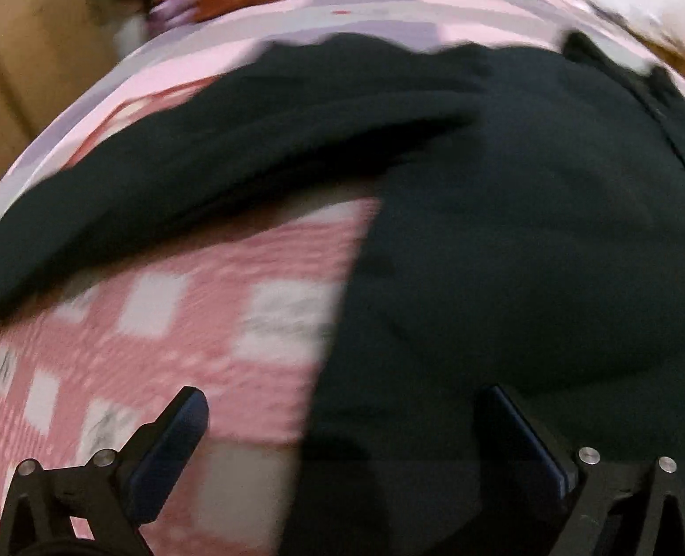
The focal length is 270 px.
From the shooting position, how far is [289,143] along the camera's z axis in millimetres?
120

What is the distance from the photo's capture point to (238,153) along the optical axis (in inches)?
4.81

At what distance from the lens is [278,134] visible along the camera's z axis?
0.399 feet

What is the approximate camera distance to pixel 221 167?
12.3 cm

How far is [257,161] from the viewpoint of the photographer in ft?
0.398

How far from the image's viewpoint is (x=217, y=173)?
123 mm

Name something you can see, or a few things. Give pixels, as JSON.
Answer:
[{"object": "large black long-sleeved garment", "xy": [522, 255]}]
